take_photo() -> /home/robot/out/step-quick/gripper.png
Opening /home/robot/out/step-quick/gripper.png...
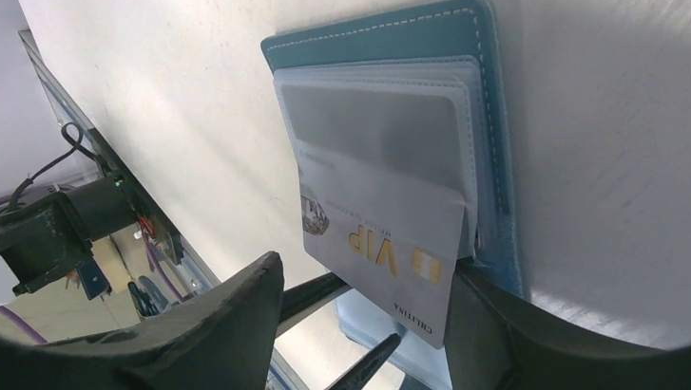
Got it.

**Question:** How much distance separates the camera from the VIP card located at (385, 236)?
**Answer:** Its depth is about 144 millimeters.

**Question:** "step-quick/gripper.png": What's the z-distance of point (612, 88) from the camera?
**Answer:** It's about 87 millimeters away.

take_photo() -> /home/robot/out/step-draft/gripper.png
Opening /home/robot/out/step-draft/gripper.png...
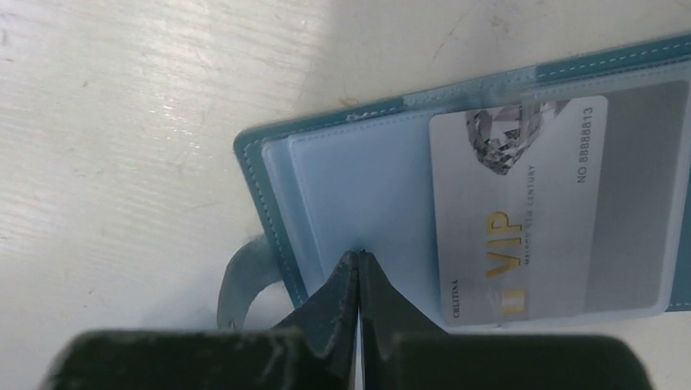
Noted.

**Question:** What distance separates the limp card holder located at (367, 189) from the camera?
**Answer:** Roughly 145 millimeters.

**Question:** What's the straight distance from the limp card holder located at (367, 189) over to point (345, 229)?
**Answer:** It's about 18 millimeters.

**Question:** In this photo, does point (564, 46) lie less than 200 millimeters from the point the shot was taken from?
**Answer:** Yes.

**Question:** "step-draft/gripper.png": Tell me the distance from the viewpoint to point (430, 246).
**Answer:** It's roughly 150 millimeters from the lens.

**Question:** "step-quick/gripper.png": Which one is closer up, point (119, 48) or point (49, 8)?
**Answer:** Going with point (119, 48).

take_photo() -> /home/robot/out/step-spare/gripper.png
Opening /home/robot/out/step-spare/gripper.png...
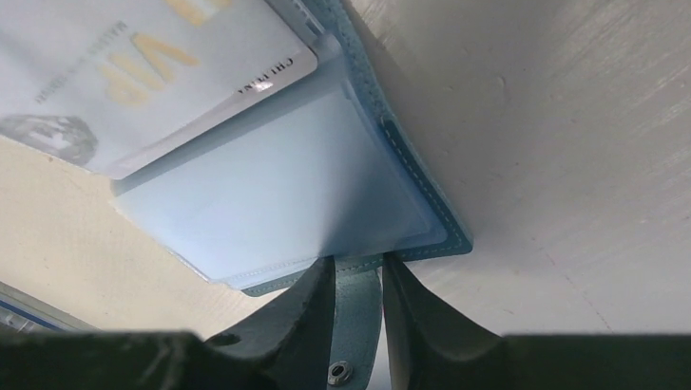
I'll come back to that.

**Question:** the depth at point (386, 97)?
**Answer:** It's about 106 millimeters away.

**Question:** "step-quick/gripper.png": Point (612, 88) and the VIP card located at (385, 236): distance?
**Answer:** They're about 81 millimeters apart.

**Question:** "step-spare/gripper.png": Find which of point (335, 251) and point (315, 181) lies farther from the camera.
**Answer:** Point (335, 251), by depth.

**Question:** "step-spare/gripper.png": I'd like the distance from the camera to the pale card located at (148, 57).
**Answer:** Depth: 102 millimeters.

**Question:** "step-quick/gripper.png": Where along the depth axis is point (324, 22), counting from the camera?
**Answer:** The camera is 143 millimeters from point (324, 22).

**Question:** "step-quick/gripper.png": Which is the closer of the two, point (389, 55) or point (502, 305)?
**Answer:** Point (502, 305) is in front.

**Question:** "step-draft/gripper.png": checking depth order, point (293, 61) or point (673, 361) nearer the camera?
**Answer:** Looks like point (293, 61).

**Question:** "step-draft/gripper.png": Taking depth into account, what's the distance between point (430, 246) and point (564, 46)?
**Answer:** About 78 millimeters, straight-line.

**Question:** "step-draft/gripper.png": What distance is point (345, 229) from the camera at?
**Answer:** That's 151 millimeters.

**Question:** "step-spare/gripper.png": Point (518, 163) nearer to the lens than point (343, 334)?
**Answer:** Yes.

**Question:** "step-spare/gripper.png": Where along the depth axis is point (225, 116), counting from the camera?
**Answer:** Depth: 116 millimeters.

